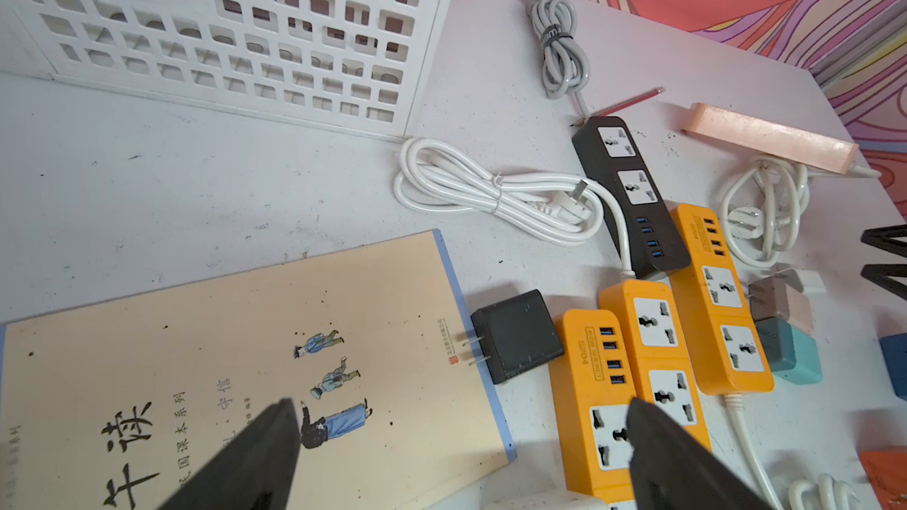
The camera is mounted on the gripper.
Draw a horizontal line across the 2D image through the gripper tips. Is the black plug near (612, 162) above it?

Yes.

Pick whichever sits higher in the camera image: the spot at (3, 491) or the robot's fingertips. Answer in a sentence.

In the camera image, the robot's fingertips appear higher than the spot at (3, 491).

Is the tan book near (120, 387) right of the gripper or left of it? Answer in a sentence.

The lateral correction needed for the tan book near (120, 387) is to the left.

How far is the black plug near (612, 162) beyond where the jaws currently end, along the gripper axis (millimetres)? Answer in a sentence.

Only counting the approach direction, the black plug near (612, 162) is forward of the fingertip plane by 285 mm.

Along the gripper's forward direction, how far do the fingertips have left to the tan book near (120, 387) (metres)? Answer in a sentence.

Along the gripper's pointing direction, the tan book near (120, 387) lies ahead of the fingertips by 0.080 m.

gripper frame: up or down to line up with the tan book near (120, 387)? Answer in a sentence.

In the gripper's frame, pointing straight at the tan book near (120, 387) requires the gripper to move down.

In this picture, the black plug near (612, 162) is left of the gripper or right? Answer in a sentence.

In the photo, the black plug near (612, 162) is found to the right of the gripper.

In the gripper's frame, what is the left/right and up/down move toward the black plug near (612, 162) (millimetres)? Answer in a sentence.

Aligning the claw with the black plug near (612, 162) in the tool frame takes 149 mm to the right and 37 mm down.

